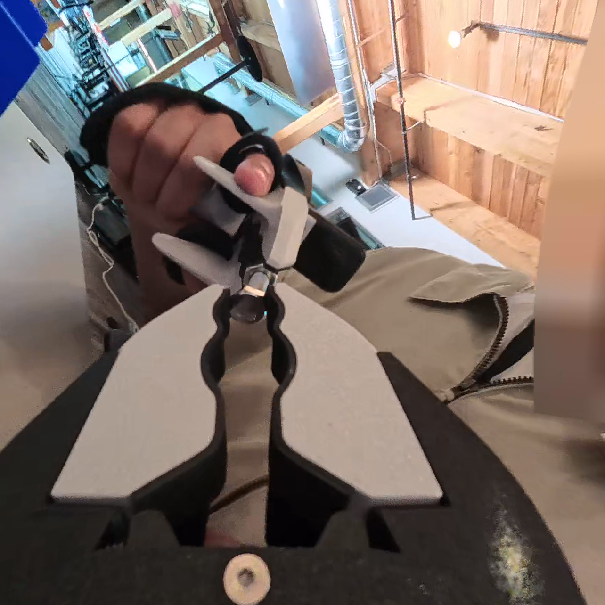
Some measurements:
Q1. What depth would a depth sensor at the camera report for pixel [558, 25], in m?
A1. 2.75

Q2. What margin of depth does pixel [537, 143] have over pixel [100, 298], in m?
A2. 1.10

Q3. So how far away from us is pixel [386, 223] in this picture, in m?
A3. 4.56

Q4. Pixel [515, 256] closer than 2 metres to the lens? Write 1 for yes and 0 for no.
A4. 0

